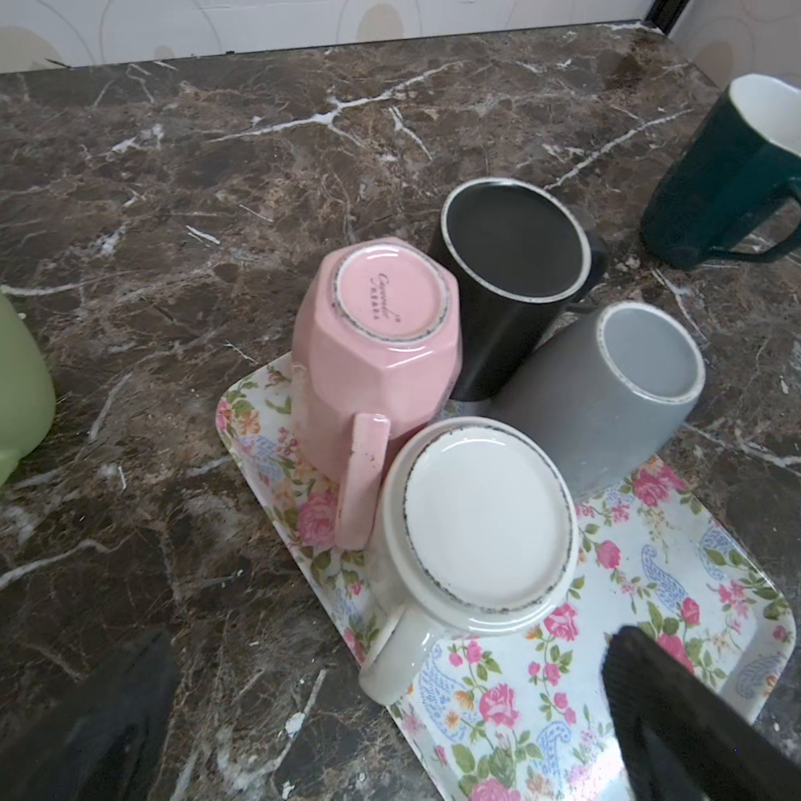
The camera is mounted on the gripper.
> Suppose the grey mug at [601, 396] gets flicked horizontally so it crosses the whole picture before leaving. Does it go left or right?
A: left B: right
A
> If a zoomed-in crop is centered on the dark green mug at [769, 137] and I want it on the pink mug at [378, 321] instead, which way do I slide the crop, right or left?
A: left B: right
A
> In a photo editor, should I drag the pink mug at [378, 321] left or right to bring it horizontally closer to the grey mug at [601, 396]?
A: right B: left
A
